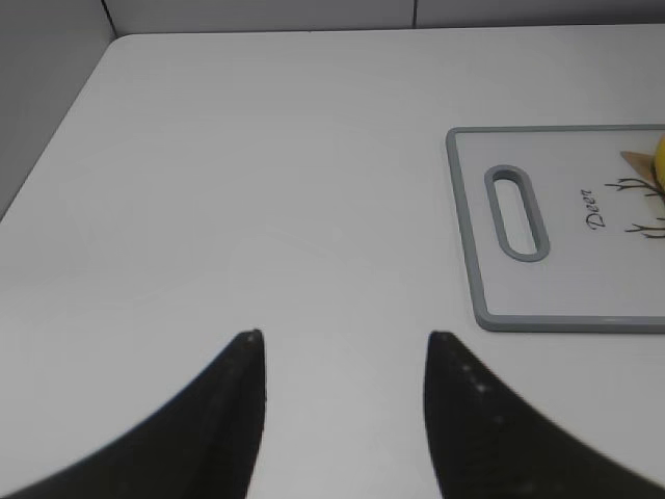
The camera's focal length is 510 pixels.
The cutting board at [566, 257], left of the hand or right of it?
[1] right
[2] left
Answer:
1
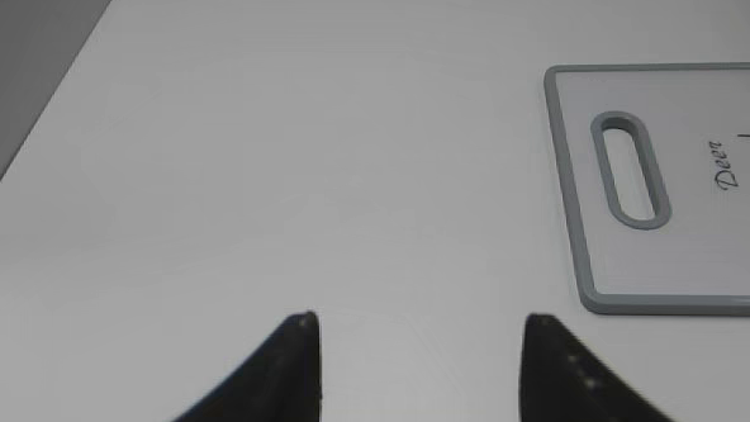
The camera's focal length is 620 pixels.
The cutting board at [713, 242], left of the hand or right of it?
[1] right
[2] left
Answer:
1
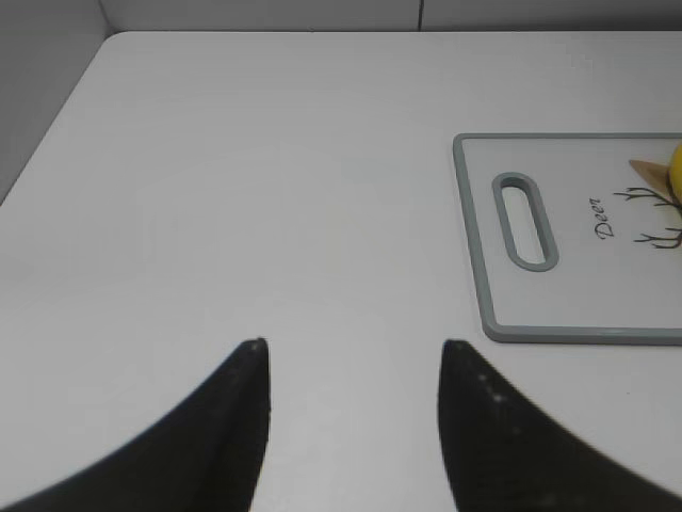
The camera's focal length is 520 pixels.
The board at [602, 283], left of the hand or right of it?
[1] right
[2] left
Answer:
1
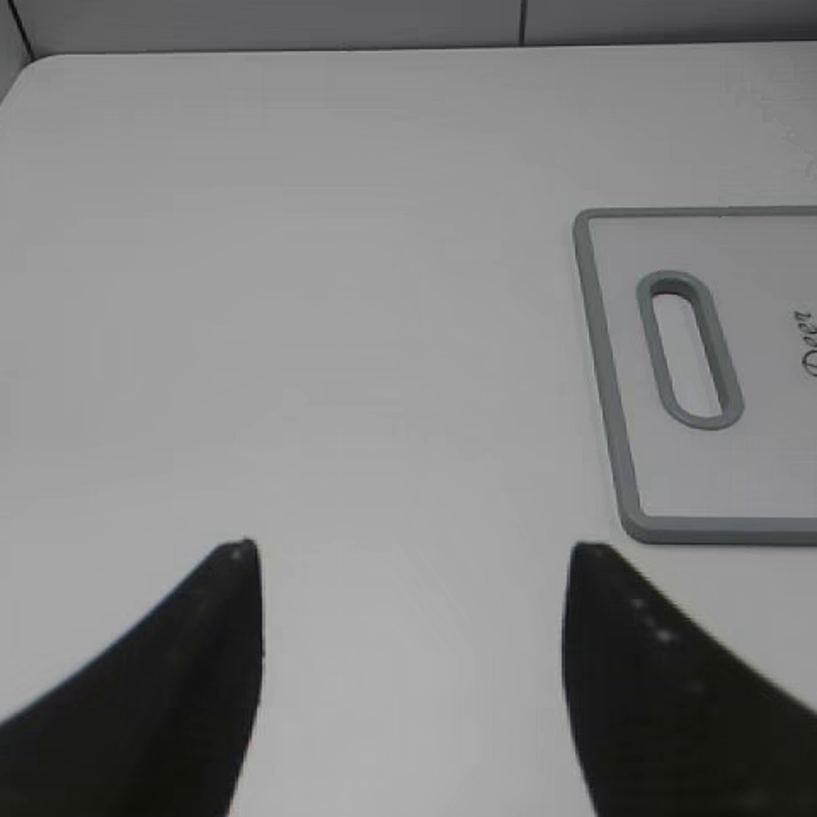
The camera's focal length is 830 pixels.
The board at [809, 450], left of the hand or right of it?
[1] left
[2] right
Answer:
2
